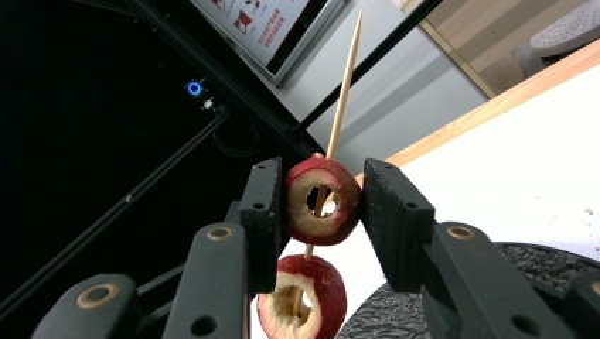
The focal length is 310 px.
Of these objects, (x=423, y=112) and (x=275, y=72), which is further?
(x=275, y=72)

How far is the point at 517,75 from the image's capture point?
1.414 m

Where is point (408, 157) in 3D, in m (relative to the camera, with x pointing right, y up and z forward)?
(0.165, 0.018, 0.466)

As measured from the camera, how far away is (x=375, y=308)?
0.230m

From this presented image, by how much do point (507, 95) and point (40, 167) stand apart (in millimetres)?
1313

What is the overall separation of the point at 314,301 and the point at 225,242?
5.0 centimetres

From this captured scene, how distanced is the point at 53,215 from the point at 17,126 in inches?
12.97

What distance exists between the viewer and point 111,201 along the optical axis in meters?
1.111

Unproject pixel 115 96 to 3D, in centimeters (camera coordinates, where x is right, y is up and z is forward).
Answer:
(-74.5, 29.4, 123.8)

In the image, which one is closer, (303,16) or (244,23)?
(303,16)

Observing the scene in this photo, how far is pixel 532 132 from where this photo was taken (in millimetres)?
263

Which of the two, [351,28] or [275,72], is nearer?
[351,28]

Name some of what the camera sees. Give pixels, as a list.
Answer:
- thin wooden skewer (343, 92)

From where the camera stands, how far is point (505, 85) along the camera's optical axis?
1.305 metres

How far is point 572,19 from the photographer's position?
1311 millimetres

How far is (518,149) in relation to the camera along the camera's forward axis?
262 millimetres

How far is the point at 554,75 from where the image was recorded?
324mm

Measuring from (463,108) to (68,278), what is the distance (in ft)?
5.216
